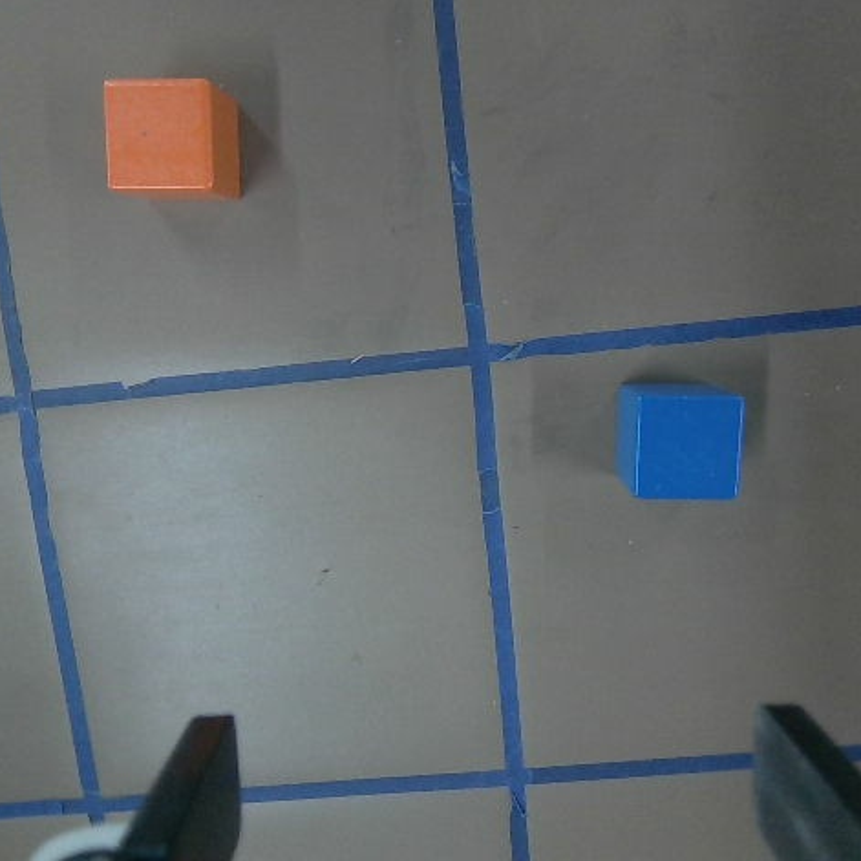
how far is the blue block @ 682,430 in front of gripper along the direction its pointing
Answer: 9.4 inches from the fingertips.
pointing at the blue block @ 682,430: required horizontal and vertical move
Answer: That's 4.1 inches right and 1.1 inches up.
